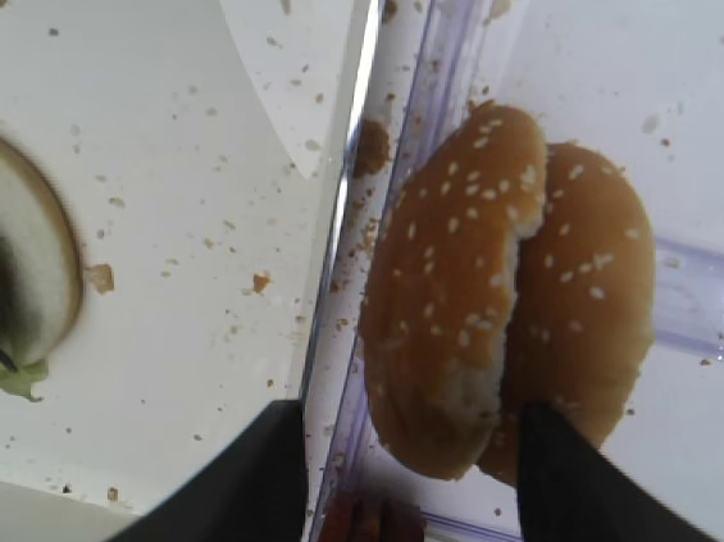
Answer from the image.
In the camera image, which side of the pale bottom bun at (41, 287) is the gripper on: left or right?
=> right
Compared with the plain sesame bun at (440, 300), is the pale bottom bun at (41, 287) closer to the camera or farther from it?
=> farther
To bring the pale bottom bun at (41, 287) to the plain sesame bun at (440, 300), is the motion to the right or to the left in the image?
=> right
